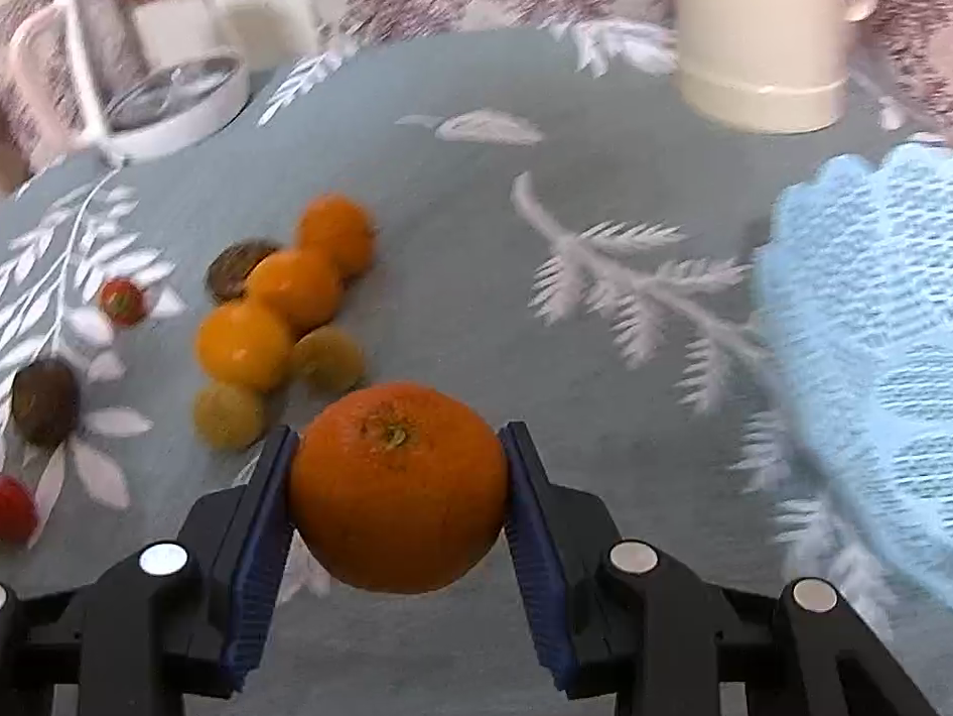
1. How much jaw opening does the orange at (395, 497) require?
Close to 36 mm.
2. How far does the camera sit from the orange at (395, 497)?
I'd say 93 mm.
